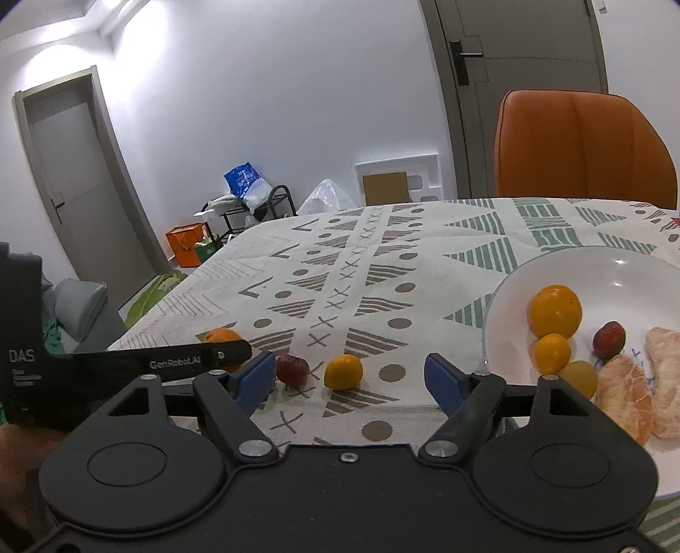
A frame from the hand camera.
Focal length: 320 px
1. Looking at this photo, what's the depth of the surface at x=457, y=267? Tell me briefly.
It's 0.289m away.
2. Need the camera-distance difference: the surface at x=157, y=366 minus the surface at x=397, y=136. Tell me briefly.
Depth difference is -1.380m.
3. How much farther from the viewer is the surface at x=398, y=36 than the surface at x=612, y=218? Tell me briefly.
By about 0.902m.
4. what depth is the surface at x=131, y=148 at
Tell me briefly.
The depth is 2.046m.
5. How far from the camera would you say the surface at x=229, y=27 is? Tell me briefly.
1.348m or so.
